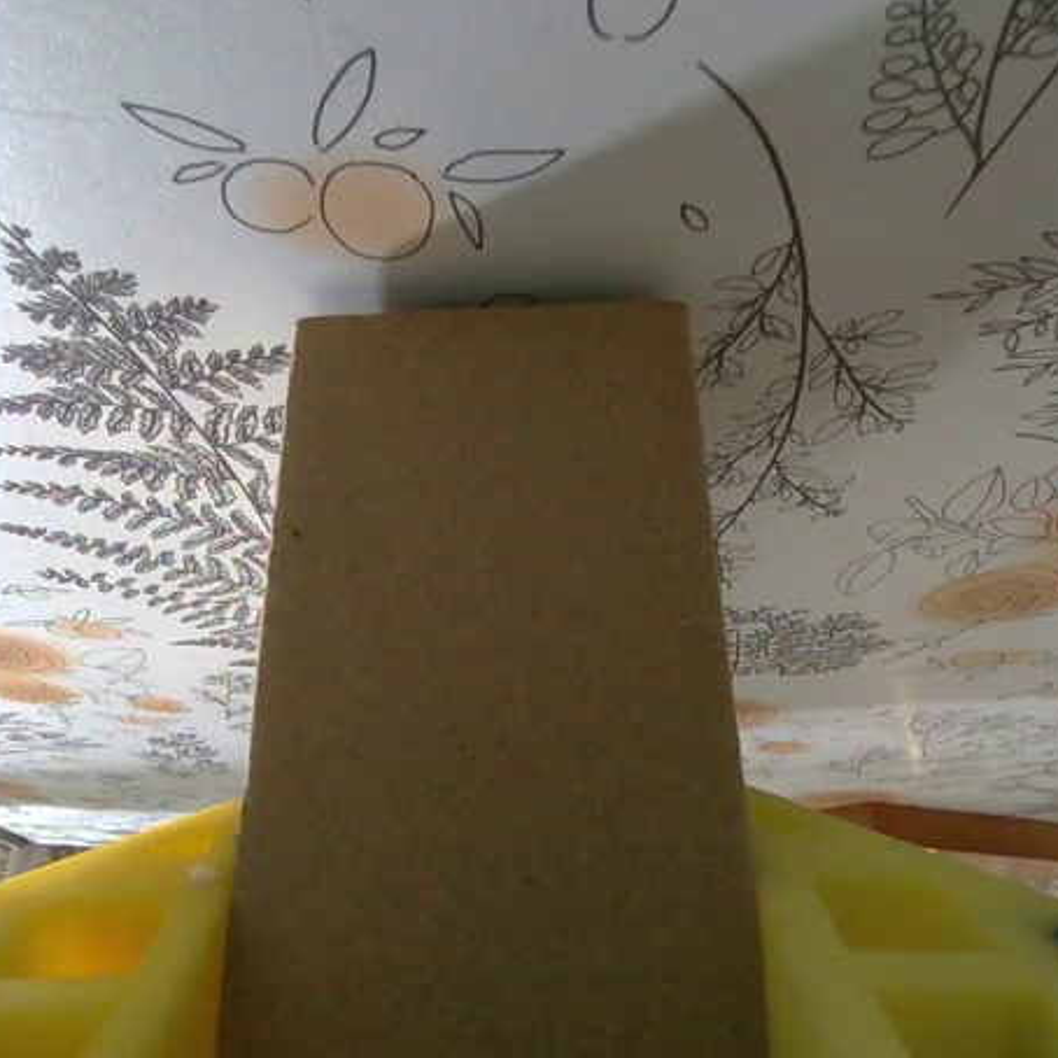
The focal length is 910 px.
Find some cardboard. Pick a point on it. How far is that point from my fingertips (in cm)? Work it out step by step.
Where the fingertips would meet: pixel (482, 832), depth ≈ 9.4 cm
Cardboard: pixel (495, 858), depth ≈ 7.1 cm
Forward = object depth - fingertip depth = 7.1 - 9.4 = -2.3 cm
Right of the fingertips ≈ 0.1 cm
Down from the fingertips ≈ -0.6 cm
Straight-line distance = √(forward² + right² + down²) = √((-2.3)² + 0.1² + (-0.6)²) = 2.4 cm
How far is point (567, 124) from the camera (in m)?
0.076
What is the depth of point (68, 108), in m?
0.076
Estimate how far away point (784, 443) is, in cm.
12.2
